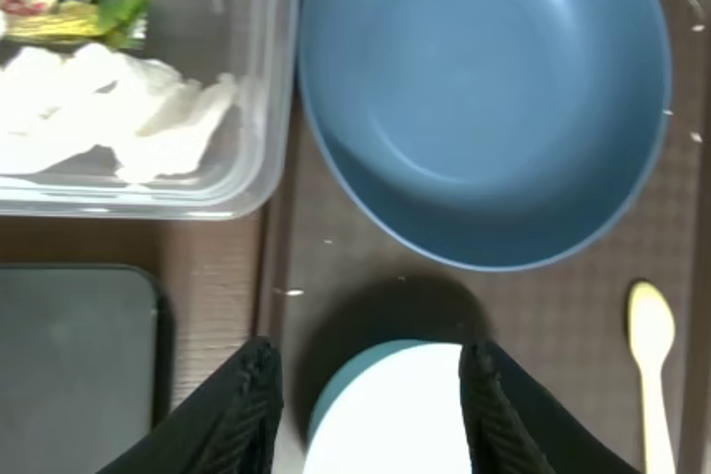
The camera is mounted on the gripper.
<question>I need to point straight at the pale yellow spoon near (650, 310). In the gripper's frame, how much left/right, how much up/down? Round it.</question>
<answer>The gripper should go 18 cm to the right and 15 cm down.</answer>
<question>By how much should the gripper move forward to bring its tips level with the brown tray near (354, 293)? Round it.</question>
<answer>About 16 cm.</answer>
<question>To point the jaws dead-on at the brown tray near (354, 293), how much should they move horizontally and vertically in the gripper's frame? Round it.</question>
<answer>To line the gripper up with the brown tray near (354, 293) in its own frame, it should move 1 cm to the left and 11 cm down.</answer>
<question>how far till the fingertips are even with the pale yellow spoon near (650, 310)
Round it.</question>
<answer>That'd be 20 cm.</answer>
